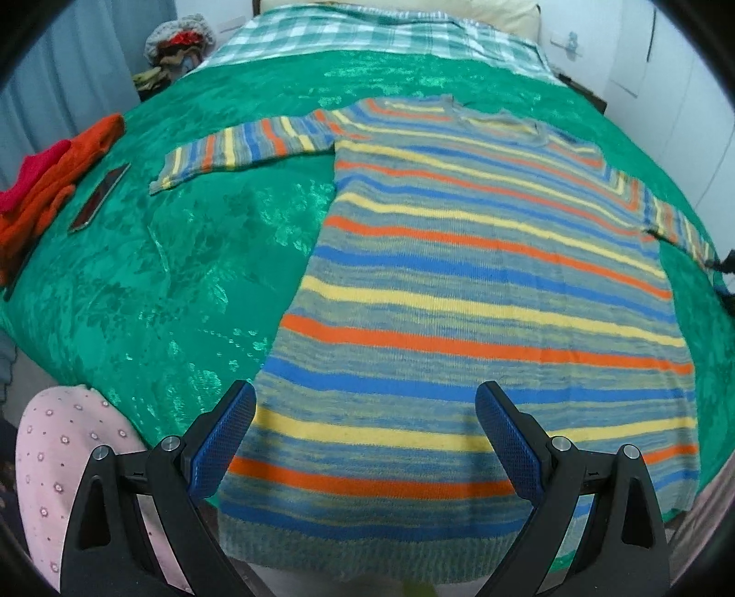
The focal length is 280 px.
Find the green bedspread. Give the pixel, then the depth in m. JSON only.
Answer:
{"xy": [183, 275], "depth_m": 0.190}

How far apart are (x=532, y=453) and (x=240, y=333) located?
0.160 meters

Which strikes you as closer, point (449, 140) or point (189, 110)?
point (449, 140)

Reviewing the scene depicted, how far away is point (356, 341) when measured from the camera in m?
0.148

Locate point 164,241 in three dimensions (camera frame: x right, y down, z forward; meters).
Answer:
(-0.183, -0.059, 0.212)

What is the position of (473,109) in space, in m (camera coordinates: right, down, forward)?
(0.171, -0.298, 0.331)

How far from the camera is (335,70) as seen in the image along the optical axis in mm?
506

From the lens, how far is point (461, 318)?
0.508ft

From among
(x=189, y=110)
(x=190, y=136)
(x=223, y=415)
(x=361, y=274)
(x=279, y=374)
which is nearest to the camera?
(x=223, y=415)

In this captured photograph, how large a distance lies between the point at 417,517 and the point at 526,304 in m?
0.138

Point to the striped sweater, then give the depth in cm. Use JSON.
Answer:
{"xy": [483, 285], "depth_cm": 16.7}

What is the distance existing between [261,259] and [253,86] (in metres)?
0.592

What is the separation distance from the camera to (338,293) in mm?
164

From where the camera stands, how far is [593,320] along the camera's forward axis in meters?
0.148

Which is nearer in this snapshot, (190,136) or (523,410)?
(523,410)

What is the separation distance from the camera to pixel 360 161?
24.4cm

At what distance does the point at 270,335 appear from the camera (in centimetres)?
16.0

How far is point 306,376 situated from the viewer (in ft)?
0.451

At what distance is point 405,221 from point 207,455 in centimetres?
18.7
